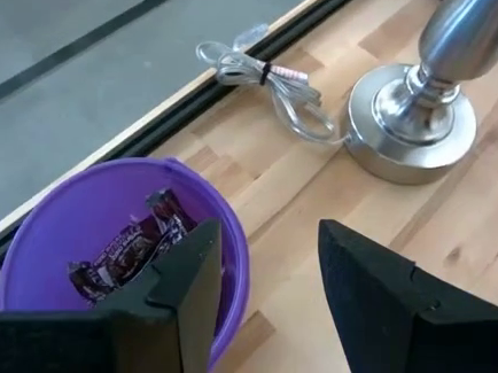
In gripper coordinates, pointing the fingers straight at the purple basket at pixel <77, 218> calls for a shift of 126 mm to the left and 68 mm down.
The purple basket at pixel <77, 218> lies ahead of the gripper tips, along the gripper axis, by 141 mm.
